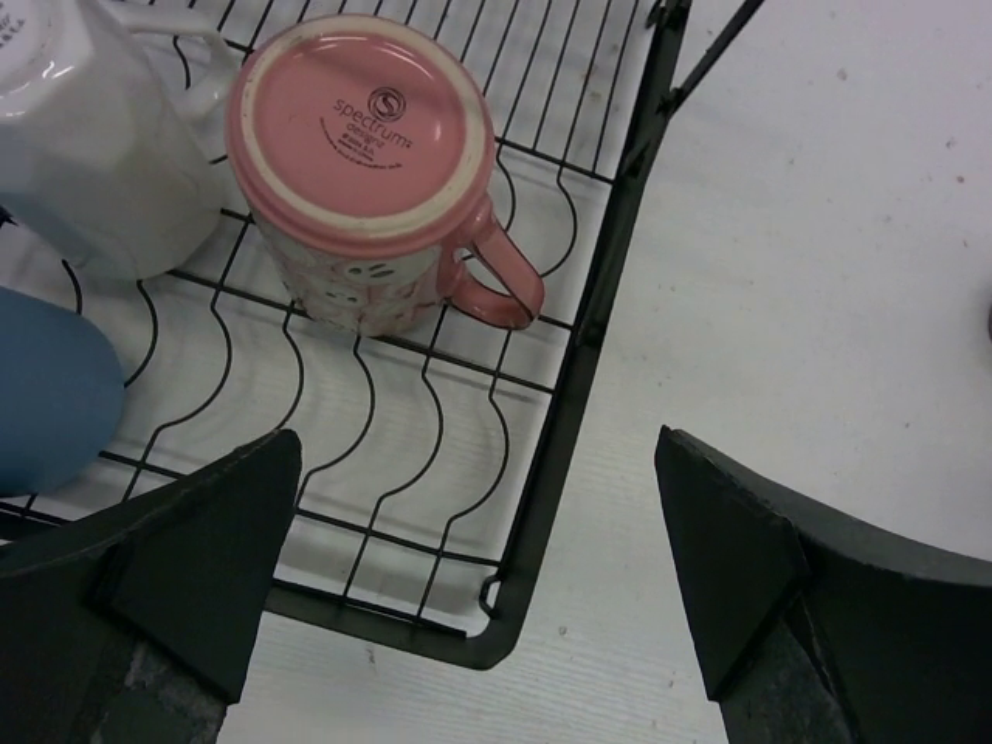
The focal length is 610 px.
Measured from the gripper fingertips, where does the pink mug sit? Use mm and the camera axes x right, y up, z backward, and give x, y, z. (-34, 91, -34)
